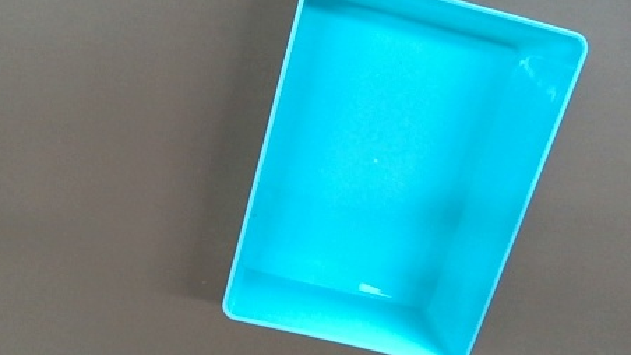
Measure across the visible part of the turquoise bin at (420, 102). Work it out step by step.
Physical size: about 25.3 cm
Edges: (265, 138), (526, 204)
Size in the image = sqrt((526 - 265)^2 + (204 - 138)^2) = 269 px
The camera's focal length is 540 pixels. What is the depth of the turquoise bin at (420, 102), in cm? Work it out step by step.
Distance = focal length * physical size / size in the image = 540 * 25.3 / 269 = 50.8 cm
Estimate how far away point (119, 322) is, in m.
0.616
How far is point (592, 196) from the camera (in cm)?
57.2
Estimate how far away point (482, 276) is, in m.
0.490
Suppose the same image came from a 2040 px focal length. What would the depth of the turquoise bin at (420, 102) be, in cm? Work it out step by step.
Distance = focal length * physical size / size in the image = 2040 * 25.3 / 269 = 191.9 cm
